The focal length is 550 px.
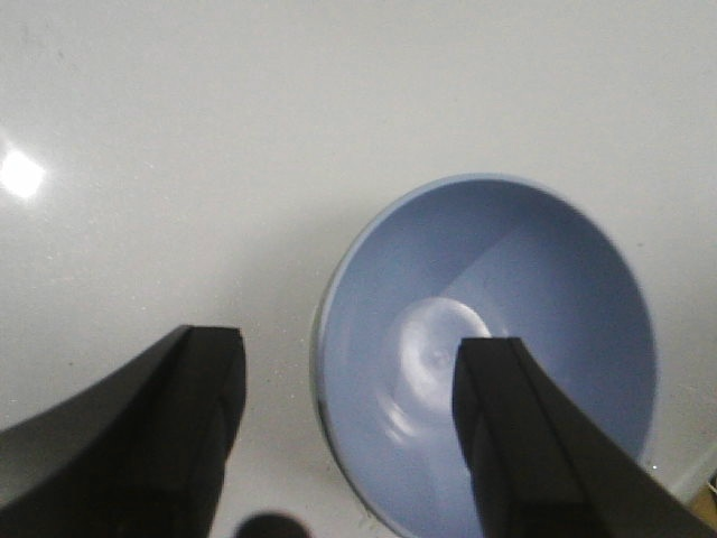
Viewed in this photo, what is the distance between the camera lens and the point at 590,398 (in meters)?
0.222

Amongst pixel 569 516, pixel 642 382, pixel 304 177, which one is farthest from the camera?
pixel 304 177

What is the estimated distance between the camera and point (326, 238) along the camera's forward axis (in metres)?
0.258

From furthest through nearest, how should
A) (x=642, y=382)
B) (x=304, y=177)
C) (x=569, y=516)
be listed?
(x=304, y=177) → (x=642, y=382) → (x=569, y=516)

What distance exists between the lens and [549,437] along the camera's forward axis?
83mm

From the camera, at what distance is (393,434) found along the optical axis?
21.7 centimetres

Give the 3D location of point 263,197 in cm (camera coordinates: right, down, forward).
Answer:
(-4.5, -2.2, 25.8)

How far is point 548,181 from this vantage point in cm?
27.8

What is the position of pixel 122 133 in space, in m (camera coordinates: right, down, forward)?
(-0.109, -0.051, 0.255)

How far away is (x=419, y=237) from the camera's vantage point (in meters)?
0.221

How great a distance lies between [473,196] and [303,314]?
9.5cm

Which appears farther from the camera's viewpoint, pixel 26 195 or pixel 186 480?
pixel 26 195

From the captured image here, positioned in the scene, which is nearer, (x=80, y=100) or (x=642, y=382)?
(x=642, y=382)

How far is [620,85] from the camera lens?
290mm

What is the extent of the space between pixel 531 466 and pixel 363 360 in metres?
0.145

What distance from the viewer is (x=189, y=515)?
7.6cm

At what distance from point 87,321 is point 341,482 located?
131 millimetres

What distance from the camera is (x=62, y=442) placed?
0.073 metres

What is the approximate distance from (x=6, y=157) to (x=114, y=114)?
0.050m

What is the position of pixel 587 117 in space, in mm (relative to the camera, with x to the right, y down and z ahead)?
(118, -65, 286)

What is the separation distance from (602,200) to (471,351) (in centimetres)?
20.4

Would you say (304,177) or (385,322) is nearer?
(385,322)

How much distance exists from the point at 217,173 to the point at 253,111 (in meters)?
0.035
